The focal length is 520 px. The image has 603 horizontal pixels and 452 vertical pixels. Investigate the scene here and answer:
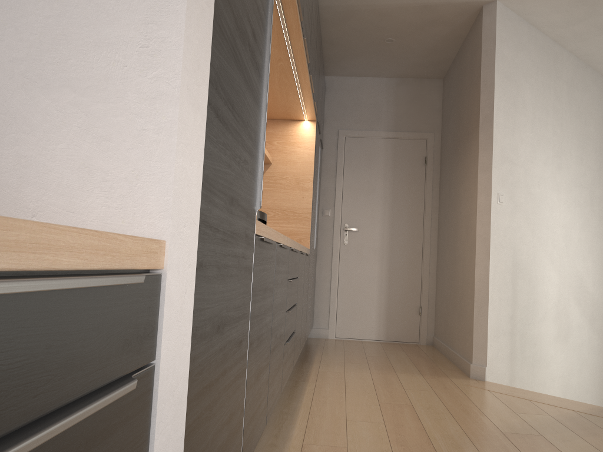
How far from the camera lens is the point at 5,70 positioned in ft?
2.60

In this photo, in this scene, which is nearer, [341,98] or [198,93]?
[198,93]

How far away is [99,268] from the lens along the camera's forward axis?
0.55 meters

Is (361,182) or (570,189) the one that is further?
(361,182)

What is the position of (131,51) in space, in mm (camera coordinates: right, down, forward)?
(-253, -260, 778)

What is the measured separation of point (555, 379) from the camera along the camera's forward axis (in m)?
4.24

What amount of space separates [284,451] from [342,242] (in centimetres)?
338

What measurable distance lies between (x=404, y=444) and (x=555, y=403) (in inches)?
53.2

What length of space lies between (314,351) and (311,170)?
5.03ft

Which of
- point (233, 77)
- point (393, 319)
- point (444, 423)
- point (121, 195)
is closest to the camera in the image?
point (121, 195)

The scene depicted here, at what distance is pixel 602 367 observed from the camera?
4.88 meters

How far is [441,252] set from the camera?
4998 millimetres

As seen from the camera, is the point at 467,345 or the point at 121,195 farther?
the point at 467,345

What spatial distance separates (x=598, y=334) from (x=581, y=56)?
254 centimetres

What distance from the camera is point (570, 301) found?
4465 mm

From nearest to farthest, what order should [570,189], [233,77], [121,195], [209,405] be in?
[121,195] → [209,405] → [233,77] → [570,189]

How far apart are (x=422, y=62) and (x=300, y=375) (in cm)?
318

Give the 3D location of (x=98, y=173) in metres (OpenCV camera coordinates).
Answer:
(-0.30, -0.08, 0.77)

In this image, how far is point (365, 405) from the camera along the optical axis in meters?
2.76

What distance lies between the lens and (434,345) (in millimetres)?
5048

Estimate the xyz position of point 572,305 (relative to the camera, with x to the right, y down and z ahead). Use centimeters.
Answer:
(232, 68, 448)

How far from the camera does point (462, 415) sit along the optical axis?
2.68 metres

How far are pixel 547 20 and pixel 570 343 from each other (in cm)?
264
